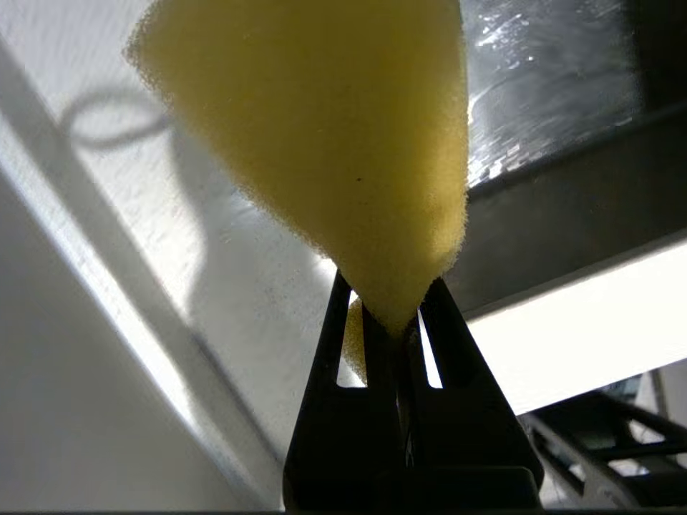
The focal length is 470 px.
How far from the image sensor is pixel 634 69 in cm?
48.2

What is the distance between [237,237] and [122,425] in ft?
0.542

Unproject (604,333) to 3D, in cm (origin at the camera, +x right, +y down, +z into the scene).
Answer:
(19.7, 5.8, 34.5)

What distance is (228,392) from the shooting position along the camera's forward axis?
353mm

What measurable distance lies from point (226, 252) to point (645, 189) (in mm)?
352

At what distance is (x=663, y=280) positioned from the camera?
331mm

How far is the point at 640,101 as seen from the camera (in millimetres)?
488

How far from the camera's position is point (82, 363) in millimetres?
325

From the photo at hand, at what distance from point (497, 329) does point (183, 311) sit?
230mm

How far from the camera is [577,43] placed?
0.478 metres

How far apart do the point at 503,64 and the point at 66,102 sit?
41.1cm

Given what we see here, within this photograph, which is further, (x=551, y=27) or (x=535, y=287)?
(x=551, y=27)

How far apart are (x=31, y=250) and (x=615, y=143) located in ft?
1.787

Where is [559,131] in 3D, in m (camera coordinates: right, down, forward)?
(0.234, -0.137, 0.499)

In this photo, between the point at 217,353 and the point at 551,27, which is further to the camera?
the point at 551,27

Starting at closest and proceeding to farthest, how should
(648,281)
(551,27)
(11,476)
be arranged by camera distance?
(11,476)
(648,281)
(551,27)

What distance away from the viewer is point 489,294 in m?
0.357

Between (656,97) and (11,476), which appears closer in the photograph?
(11,476)

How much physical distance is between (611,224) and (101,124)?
1.249 ft

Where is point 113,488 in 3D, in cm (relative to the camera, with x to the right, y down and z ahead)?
(-15.5, 15.6, 30.9)

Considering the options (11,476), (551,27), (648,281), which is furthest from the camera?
(551,27)

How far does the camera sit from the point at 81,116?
29.0 centimetres

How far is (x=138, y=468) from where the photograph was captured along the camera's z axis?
335 millimetres
